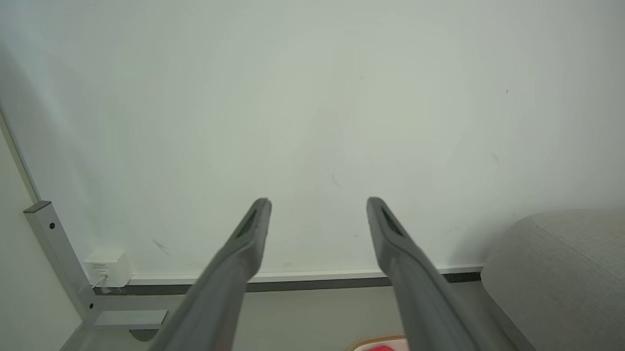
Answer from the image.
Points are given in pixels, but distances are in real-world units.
est. distance the spot at pixel x=128, y=199 to the spot at pixel x=160, y=172 = 12cm.
the spot at pixel x=381, y=283 camera distance = 75cm.
the spot at pixel x=541, y=224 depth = 52cm.
the spot at pixel x=264, y=151 observed depth = 56cm.
farther from camera (the spot at pixel x=451, y=256 vs the spot at pixel x=147, y=165) = The spot at pixel x=451, y=256.
the spot at pixel x=128, y=199 distance from viewpoint = 58cm.
